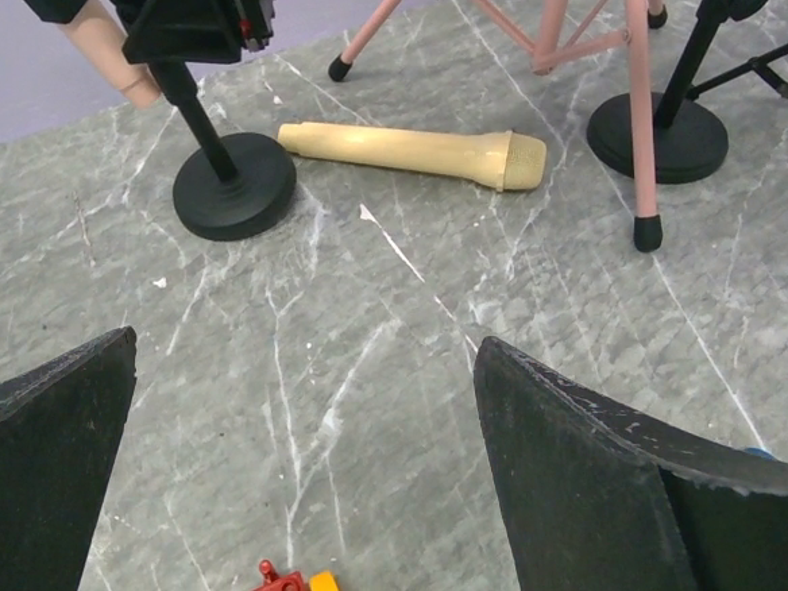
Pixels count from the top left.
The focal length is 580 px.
[request] In the left-right direction, how far is the pale yellow microphone @ x=494, y=158 from the fingers?
[reply] 13.7 cm to the right
[request] Question for the scene: gripper goes 10 cm ahead in its facing direction — is the pale yellow microphone @ x=494, y=158 still beyond it? Yes or no?
[reply] yes
